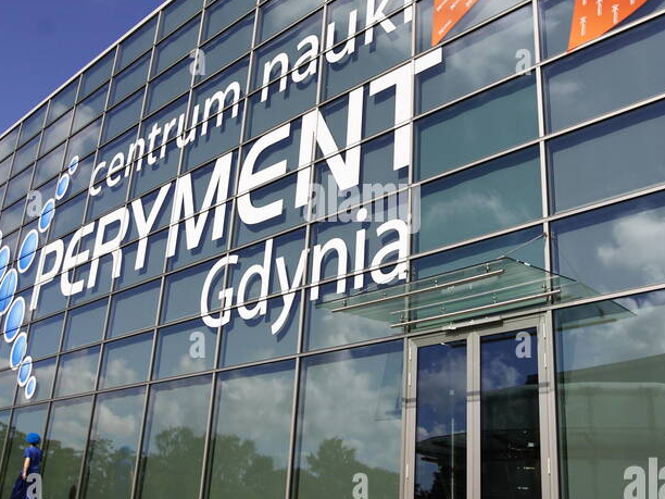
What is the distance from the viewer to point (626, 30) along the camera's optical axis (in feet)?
31.4

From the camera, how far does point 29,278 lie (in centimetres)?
2134

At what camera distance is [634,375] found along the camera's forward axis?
8148 millimetres

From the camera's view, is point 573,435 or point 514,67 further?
point 514,67

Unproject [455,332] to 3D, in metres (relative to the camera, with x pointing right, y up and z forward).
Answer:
(1.61, -1.08, 10.10)

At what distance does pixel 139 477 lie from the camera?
1477cm

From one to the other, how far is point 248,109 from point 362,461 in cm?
804

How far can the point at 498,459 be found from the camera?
357 inches

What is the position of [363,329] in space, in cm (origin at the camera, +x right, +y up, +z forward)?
(46, -117, 1136)

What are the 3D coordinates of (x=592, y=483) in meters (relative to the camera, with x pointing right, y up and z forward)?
(2.76, -2.48, 8.16)

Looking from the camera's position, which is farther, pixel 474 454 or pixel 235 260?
pixel 235 260

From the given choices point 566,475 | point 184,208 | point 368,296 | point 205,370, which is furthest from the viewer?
point 184,208

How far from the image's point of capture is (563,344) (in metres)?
8.93

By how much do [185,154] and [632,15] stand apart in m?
10.4

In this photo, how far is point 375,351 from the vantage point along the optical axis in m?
11.1

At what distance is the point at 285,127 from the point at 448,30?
3.84 m

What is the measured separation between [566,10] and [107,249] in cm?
1215

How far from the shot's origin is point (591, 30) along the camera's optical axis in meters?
9.95

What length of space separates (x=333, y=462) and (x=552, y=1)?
23.4ft

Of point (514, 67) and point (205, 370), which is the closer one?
point (514, 67)

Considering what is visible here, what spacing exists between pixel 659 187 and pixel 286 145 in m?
7.44

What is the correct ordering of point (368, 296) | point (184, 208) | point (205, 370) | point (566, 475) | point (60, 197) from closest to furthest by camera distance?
point (566, 475)
point (368, 296)
point (205, 370)
point (184, 208)
point (60, 197)

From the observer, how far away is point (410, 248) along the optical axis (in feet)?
36.7
